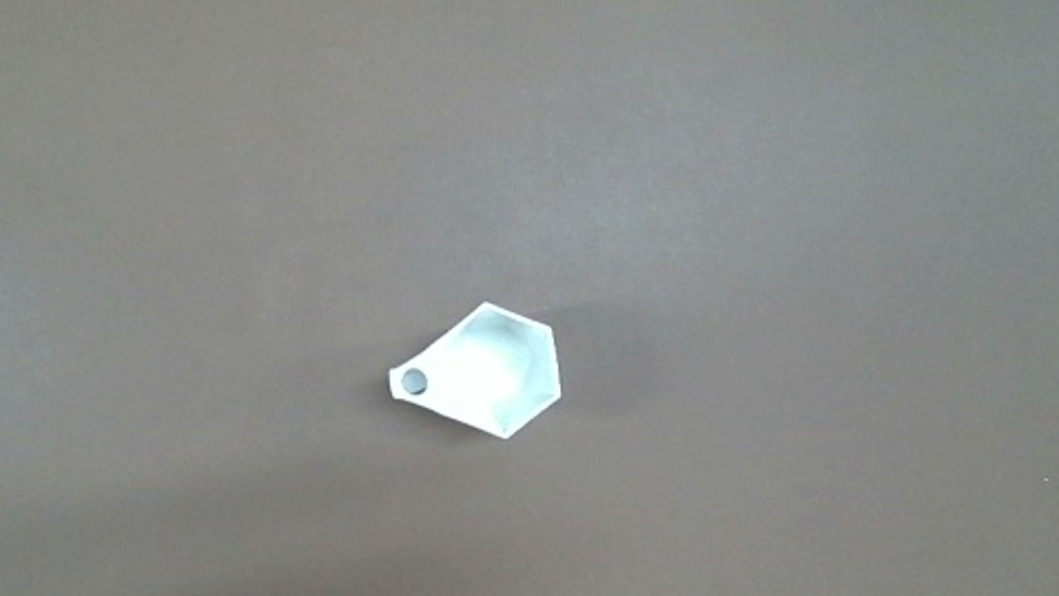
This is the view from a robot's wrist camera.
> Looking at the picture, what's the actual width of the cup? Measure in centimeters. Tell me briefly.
I'd put it at 9.7 centimeters.
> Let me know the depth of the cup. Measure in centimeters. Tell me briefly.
61.3 centimeters, roughly.
